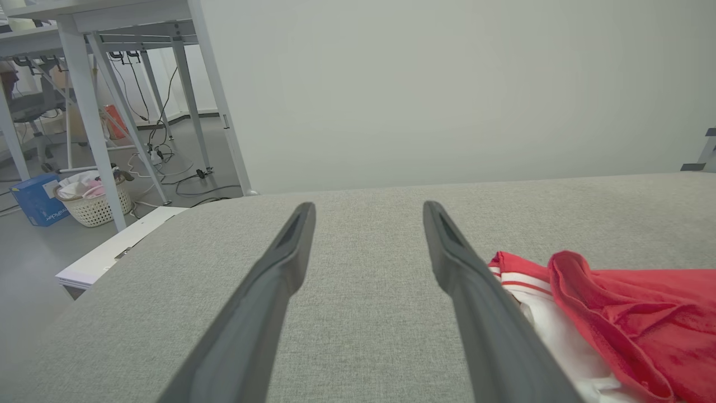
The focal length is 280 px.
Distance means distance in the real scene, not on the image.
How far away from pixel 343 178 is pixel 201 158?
1.498 metres

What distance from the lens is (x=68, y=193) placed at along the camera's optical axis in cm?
108.9

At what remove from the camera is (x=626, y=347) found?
16.1 cm

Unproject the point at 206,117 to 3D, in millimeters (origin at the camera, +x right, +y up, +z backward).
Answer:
(-1624, 787, -2892)

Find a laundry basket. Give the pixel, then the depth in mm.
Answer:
(94, 203), 1106 mm

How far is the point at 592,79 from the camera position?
57.2 centimetres

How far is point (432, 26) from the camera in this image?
54.6 cm

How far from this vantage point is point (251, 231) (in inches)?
15.13

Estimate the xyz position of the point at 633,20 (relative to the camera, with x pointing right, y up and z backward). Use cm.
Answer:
(55.2, 34.1, -51.3)

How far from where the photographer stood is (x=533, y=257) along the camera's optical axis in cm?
29.2

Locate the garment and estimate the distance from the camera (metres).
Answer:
(626,313), 0.183 metres

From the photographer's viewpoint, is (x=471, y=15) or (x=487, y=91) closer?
(x=471, y=15)

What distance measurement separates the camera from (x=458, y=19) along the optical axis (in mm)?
537

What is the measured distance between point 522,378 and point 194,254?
392mm

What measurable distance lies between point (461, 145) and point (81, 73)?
1116 millimetres

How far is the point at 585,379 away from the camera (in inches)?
6.58

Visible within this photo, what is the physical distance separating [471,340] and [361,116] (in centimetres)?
62.0

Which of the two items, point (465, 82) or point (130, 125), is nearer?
point (465, 82)

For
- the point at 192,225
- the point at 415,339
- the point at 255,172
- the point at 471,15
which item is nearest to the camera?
the point at 415,339
